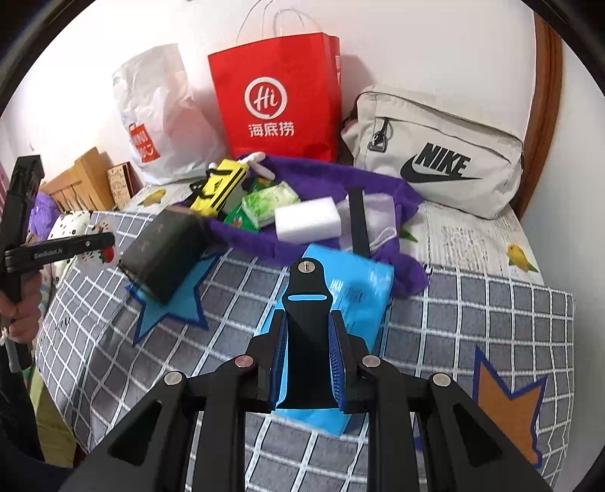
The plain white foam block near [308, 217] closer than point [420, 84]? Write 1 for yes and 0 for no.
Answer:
1
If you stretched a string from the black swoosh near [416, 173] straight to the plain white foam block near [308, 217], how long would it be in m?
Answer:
0.201 metres.
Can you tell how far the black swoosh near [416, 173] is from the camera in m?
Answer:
0.332 metres.
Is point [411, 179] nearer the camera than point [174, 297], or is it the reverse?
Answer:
Point [174, 297].
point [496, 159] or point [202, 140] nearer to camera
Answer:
Point [496, 159].
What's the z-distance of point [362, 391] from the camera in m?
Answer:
0.069 metres.
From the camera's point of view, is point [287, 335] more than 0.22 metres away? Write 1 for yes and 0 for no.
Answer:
0
